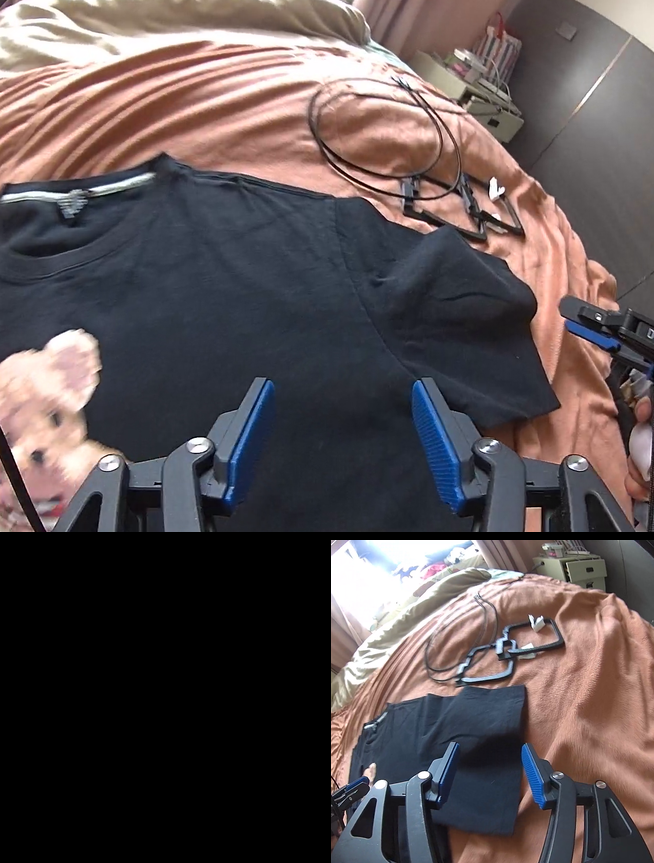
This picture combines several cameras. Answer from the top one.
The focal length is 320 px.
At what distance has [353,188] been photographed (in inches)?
12.20

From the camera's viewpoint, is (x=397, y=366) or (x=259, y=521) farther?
(x=397, y=366)

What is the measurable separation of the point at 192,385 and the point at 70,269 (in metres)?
0.13

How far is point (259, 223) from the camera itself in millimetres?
244

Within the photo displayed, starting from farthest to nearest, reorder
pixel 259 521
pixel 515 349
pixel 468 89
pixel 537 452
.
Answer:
pixel 468 89
pixel 515 349
pixel 537 452
pixel 259 521

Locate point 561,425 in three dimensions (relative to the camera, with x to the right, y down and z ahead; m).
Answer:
(0.219, 0.141, 0.205)

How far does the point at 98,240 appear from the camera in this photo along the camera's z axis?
0.19 metres

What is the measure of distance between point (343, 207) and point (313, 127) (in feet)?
0.38

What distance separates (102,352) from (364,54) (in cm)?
67.6

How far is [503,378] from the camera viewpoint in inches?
8.24

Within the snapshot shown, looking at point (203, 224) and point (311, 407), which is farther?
point (203, 224)

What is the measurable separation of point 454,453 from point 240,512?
4.77 inches

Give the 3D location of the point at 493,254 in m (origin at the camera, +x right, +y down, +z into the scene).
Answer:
(0.184, -0.016, 0.316)

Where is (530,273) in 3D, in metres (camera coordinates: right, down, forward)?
(0.241, 0.004, 0.320)

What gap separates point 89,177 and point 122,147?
43mm

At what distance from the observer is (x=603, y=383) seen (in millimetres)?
246

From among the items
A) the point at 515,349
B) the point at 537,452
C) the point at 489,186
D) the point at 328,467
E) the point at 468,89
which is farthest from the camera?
the point at 468,89

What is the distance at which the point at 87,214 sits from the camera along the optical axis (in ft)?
0.66

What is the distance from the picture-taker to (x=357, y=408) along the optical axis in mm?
174

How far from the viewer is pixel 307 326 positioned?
0.661 ft

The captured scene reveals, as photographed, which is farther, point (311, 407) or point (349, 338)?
point (349, 338)

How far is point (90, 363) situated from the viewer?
14.5 cm

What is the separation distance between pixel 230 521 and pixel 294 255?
18.2cm
